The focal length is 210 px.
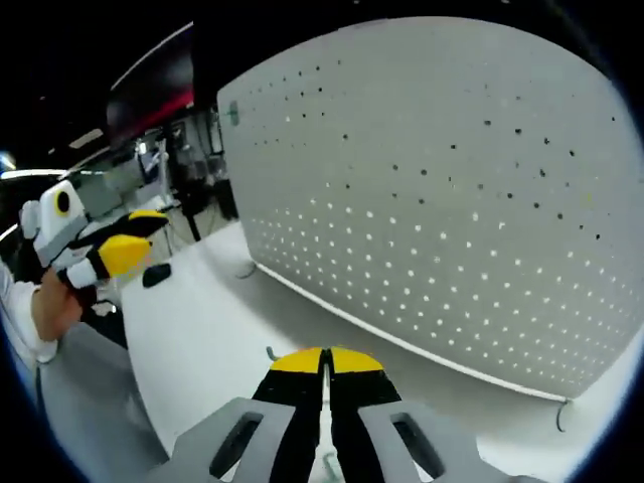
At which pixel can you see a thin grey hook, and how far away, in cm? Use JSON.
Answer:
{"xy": [270, 352], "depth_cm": 26.7}

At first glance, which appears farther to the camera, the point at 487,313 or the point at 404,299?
the point at 404,299

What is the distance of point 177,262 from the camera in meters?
0.492

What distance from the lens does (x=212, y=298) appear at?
1.217 ft

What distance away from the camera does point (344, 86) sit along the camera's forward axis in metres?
0.154

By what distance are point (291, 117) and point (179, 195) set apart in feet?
2.530

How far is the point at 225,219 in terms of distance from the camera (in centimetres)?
264.6

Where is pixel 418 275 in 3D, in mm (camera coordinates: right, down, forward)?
(95, 28, 204)

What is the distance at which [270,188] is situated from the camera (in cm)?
29.7

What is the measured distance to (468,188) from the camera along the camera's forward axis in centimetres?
13.5

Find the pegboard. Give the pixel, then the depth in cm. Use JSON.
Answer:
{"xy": [443, 191], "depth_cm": 15.1}

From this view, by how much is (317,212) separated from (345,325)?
0.570ft

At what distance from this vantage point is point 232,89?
0.792 feet

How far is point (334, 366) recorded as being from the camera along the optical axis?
8.2 cm

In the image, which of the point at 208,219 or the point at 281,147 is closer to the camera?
the point at 281,147

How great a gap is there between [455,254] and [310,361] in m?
0.154

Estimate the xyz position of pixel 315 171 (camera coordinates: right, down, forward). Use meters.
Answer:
(-0.011, -0.086, 0.228)

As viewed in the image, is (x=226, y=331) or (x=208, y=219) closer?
(x=226, y=331)

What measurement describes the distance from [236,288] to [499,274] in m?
0.423
